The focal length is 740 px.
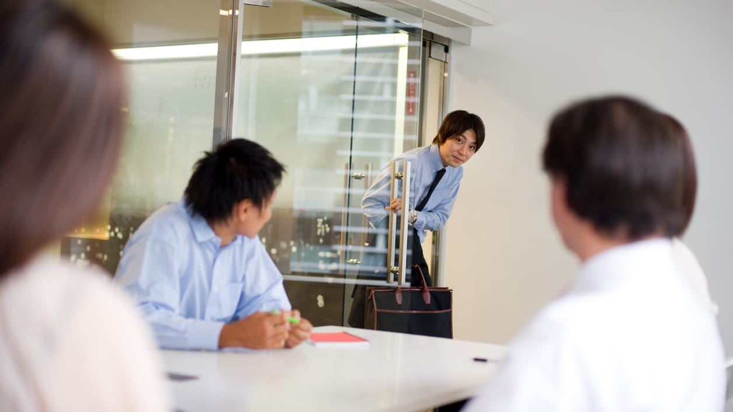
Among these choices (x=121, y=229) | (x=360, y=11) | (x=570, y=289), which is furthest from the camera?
(x=360, y=11)

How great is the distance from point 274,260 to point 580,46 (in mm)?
2686

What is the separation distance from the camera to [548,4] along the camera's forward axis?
532 cm

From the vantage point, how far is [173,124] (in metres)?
3.59

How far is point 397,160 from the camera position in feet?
13.6

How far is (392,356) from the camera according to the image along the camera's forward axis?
7.10ft

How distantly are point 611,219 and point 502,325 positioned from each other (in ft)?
14.6

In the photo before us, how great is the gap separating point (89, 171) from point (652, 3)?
4947 mm

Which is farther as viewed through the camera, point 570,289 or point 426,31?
point 426,31

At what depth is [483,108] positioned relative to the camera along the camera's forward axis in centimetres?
553

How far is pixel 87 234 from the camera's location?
3.29 meters

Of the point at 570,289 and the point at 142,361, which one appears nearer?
the point at 142,361

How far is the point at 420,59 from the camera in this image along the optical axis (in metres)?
4.34

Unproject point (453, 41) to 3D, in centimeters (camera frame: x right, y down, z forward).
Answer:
(66, -126, 562)

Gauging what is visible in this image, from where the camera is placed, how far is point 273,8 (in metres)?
3.99

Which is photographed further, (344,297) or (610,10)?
(610,10)

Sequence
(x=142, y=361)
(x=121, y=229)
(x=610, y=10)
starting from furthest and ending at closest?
(x=610, y=10) > (x=121, y=229) > (x=142, y=361)

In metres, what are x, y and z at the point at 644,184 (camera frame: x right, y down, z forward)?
(0.40, -0.03, 1.06)

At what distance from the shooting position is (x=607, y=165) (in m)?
1.05

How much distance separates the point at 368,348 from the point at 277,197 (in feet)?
6.13

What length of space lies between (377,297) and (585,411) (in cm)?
283

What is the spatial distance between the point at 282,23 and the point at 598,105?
3.14m

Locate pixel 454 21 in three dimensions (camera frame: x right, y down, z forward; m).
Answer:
(0.64, -1.34, 5.35)
